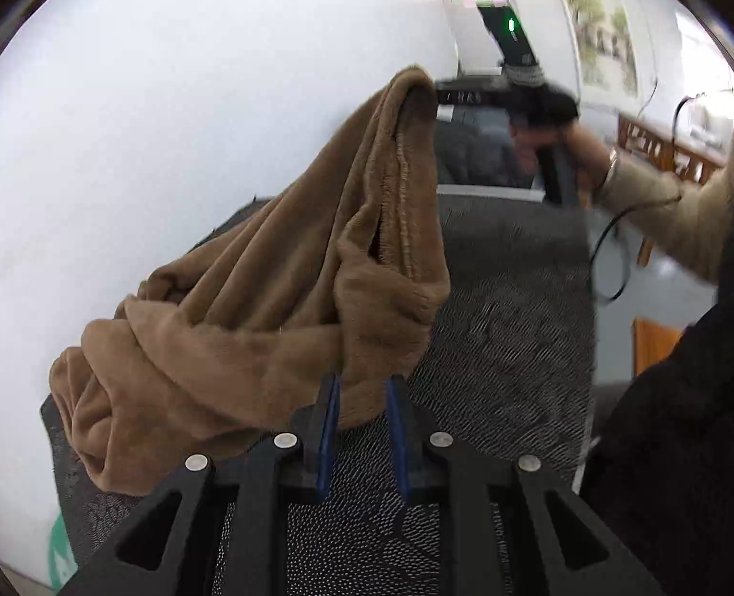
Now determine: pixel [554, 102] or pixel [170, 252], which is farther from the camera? pixel [170, 252]
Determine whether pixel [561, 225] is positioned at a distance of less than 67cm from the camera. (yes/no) yes
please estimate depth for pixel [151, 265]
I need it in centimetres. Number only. 61.1
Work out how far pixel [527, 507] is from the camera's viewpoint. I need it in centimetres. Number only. 4.8
